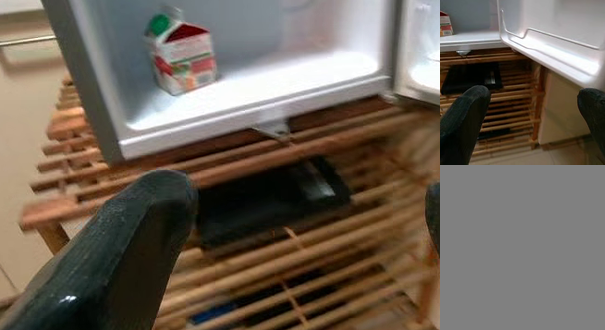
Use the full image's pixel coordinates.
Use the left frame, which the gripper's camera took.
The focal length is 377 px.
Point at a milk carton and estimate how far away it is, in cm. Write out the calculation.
Pixel: (182, 53)
Opposite edges: (171, 8), (191, 90)
Apparent size = sqrt((191 - 171)^2 + (90 - 8)^2) = 84 px
True size ≈ 10.5 cm
Distance = focal length * true size / apparent size = 377 * 10.5 / 84 = 47.1 cm
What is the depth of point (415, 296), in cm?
82.0
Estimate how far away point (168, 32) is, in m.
0.464
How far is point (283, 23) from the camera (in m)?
0.636
